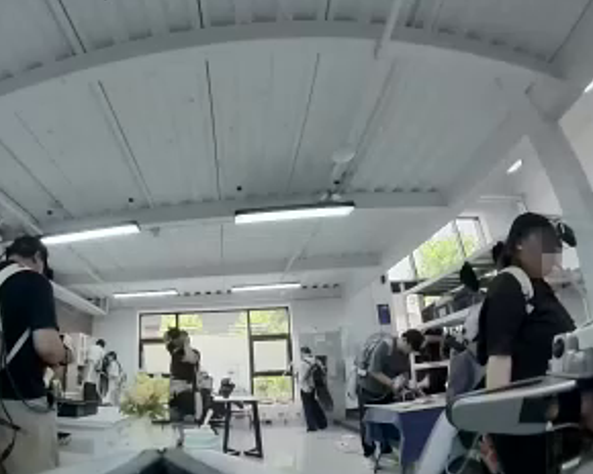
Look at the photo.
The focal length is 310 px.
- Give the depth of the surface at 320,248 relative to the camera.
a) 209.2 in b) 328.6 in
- a) 209.2 in
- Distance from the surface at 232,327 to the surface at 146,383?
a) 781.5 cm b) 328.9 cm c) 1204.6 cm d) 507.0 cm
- d) 507.0 cm
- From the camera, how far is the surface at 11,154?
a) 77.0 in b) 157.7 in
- a) 77.0 in
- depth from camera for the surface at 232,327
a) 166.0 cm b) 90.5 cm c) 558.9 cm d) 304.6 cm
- c) 558.9 cm
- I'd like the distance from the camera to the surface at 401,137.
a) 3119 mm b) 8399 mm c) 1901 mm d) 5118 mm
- a) 3119 mm
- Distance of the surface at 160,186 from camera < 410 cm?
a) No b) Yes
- b) Yes
